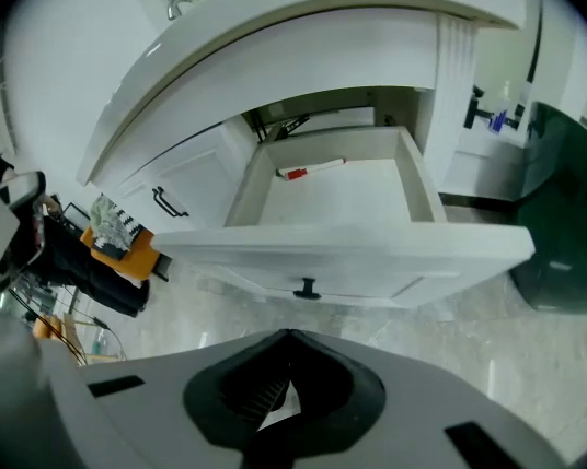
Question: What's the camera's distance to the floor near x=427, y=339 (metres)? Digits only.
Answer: 0.441

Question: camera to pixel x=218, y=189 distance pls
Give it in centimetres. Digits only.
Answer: 35.9

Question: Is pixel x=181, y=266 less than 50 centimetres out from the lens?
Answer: No.

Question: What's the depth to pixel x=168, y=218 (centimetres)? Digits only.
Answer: 51.1

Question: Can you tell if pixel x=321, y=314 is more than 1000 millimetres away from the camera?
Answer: No.

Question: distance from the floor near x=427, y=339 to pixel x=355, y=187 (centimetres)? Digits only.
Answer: 63.6

